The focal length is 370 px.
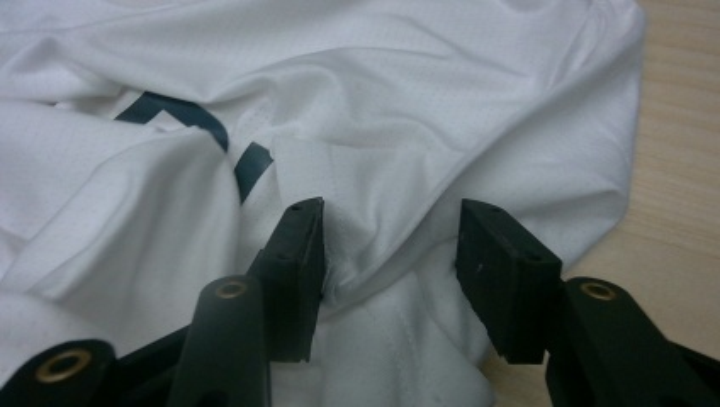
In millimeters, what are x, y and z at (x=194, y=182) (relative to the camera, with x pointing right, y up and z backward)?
(-54, 7, -120)

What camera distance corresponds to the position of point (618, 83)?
0.12 m

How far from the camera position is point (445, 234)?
106mm

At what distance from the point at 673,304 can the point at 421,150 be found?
9.1 cm

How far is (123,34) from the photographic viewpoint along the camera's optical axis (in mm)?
157

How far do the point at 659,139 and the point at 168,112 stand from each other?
18.5cm

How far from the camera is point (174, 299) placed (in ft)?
0.33

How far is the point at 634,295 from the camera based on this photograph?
114mm

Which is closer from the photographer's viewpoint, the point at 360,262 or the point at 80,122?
the point at 360,262

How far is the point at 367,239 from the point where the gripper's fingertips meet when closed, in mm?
13

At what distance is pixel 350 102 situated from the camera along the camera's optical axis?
12.9 cm

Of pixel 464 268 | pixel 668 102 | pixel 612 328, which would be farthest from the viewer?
pixel 668 102

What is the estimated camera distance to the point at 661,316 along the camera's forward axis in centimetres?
11.2

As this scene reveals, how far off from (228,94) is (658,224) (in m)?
0.16

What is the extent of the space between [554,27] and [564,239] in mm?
89

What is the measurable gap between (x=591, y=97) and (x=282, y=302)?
11.9 cm

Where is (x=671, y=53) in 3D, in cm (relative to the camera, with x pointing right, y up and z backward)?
(12.2, 5.9, -14.3)

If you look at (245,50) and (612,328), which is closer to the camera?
(612,328)

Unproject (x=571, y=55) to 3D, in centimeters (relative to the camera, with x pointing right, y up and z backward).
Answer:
(7.7, 5.4, -13.2)

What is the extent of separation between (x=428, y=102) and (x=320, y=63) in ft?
0.14

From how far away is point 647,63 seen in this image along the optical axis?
13.9 centimetres

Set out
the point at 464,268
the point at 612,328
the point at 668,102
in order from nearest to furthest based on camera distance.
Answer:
the point at 612,328
the point at 464,268
the point at 668,102

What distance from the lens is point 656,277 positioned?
11.5 centimetres

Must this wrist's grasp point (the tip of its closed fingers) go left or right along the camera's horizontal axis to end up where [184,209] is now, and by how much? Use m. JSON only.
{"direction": "left", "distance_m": 0.063}

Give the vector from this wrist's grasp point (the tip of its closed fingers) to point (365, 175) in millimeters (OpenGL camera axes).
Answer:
(-7, 15, -4)

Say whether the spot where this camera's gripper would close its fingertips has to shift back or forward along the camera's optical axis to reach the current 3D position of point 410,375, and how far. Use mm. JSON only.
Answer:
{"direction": "back", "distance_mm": 24}

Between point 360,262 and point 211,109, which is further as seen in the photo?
point 211,109
